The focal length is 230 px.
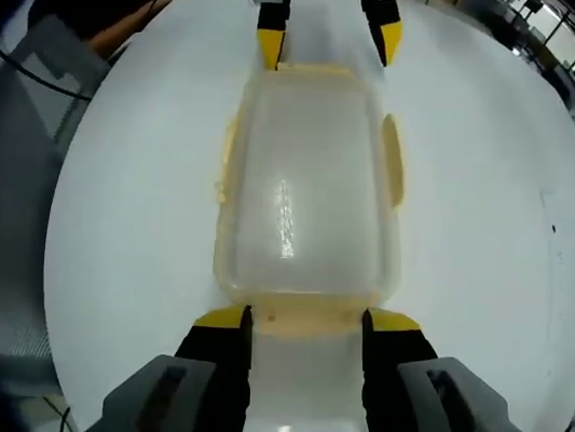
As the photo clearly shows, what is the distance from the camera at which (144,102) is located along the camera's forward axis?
170mm

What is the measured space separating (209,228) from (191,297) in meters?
0.045

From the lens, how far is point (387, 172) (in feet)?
0.483

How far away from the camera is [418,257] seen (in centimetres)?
13.2

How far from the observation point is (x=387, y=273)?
0.129 metres

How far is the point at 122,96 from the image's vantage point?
6.87 inches

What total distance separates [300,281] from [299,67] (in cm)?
16.9

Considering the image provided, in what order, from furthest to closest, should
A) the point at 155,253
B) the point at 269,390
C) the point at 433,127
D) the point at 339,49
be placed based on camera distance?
the point at 339,49, the point at 433,127, the point at 155,253, the point at 269,390

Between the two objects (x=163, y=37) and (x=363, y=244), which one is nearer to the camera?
(x=363, y=244)

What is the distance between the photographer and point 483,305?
4.71 inches

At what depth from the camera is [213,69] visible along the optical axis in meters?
0.177

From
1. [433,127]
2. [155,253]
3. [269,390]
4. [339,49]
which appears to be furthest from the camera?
[339,49]

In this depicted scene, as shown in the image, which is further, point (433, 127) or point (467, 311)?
point (433, 127)

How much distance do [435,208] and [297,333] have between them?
12.6cm

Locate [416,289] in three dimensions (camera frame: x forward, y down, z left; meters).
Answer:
(0.126, 0.049, -0.083)

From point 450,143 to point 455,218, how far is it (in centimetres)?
7.1

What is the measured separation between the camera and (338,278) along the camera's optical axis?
129 millimetres

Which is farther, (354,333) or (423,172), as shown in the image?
(423,172)

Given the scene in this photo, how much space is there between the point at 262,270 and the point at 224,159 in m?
0.077

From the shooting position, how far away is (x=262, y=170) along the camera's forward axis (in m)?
0.147

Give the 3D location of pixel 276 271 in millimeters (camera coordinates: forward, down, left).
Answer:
(130, 32, 6)

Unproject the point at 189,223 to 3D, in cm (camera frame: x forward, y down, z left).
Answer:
(13.9, 0.5, 6.4)

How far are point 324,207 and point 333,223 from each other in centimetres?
1.1
